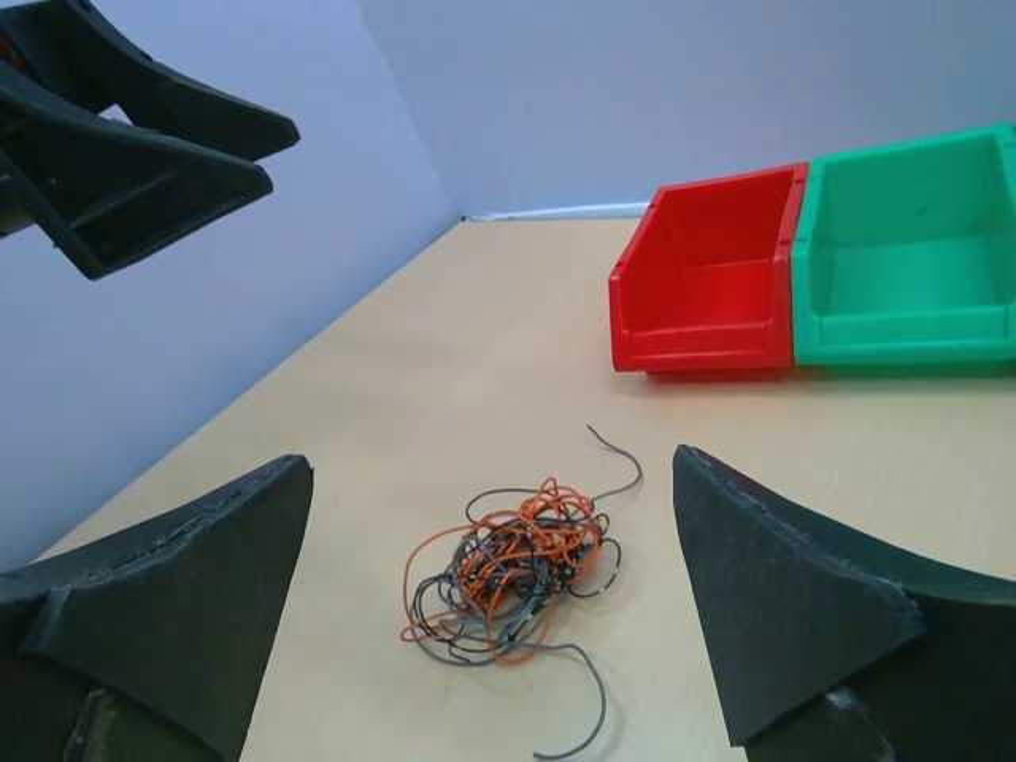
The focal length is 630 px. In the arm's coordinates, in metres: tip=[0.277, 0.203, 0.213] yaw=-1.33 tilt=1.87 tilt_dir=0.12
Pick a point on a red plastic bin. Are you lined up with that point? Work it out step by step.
Red plastic bin: pixel (700, 278)
Going straight down, the gripper lands: below the image
Offset right in the image ~ 0.116 m
Offset up in the image ~ 0.390 m
Image right, in the arm's axes = (cos(yaw), sin(yaw)) = (cos(-1.33), sin(-1.33)) = (0.238, -0.971)
Image up, in the arm's axes = (-sin(yaw), cos(yaw)) = (0.971, 0.238)
Move = offset right * image right + offset up * image up = 0.116 * (0.238, -0.971) + 0.390 * (0.971, 0.238) = (0.406, -0.020) m
Goal = tip + move = (0.277, 0.203) + (0.406, -0.020) = (0.683, 0.183) m
Distance to move = sqrt(0.406**2 + (-0.020)**2) = 0.406 m
Lined up (within 0.02 m)? 0.406 >= 0.02, so no
